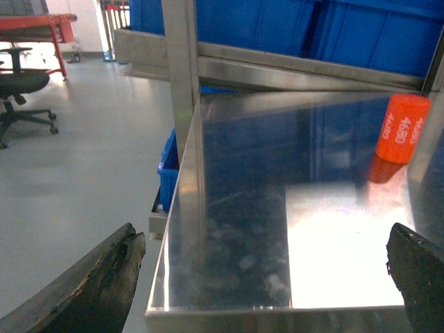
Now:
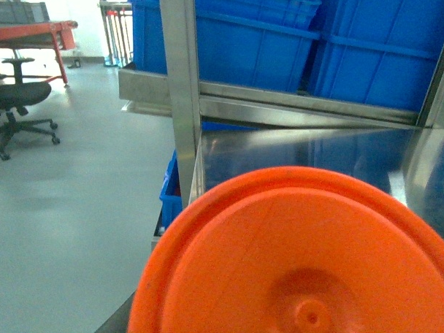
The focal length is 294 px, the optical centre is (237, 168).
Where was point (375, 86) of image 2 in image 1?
[380, 49]
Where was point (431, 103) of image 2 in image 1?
[439, 64]
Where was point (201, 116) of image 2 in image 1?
[200, 78]
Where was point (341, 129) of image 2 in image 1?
[344, 92]
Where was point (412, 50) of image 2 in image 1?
[418, 9]
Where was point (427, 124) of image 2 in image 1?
[434, 88]
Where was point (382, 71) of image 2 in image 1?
[387, 33]
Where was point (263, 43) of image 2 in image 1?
[264, 4]
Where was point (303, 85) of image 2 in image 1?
[305, 49]
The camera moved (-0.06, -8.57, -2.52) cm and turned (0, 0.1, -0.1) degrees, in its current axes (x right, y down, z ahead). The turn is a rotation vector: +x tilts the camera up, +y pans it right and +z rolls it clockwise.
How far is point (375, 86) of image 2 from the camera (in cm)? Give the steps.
Same point in image 1: (380, 49)
Lens distortion: small
Without the rotation = (380, 49) rotated by (0, -0.1, 0.1) degrees = (380, 49)
Shift in y = 49 - 86 = -37 px
Pixels from centre = 49 - 168 = -119 px
Depth = (focal length × move down - pixels from centre × move ahead) / shift = (294 × (-8.57) - (-119) × (-2.52)) / (-37) = (-2519.58 - 299.88) / (-37) = -2819.46 / (-37) = 76.2 cm
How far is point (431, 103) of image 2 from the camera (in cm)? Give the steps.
Same point in image 1: (439, 64)
Lens distortion: small
Without the rotation = (439, 64) rotated by (0, -0.1, 0.1) degrees = (438, 64)
Shift in y = 64 - 103 = -39 px
Pixels from centre = 64 - 168 = -104 px
Depth = (focal length × move down - pixels from centre × move ahead) / shift = (294 × (-8.57) - (-104) × (-2.52)) / (-39) = (-2519.58 - 262.08) / (-39) = -2781.66 / (-39) = 71.3 cm
